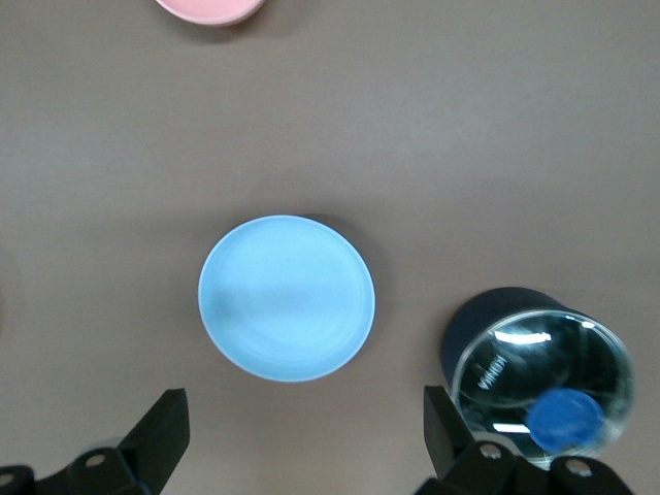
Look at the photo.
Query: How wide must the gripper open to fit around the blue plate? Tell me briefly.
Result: The physical width of the blue plate comes out to 198 millimetres.
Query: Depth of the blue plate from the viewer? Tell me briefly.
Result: Relative to the camera, the blue plate sits at a depth of 469 millimetres.
